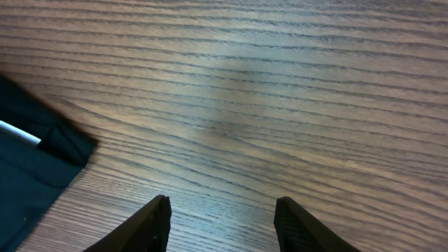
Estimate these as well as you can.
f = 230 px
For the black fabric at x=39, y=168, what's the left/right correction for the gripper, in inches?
left by 6 in

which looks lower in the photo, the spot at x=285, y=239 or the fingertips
the spot at x=285, y=239

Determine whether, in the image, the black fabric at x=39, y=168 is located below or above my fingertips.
above

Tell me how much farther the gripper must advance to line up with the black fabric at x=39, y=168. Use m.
approximately 0.08 m

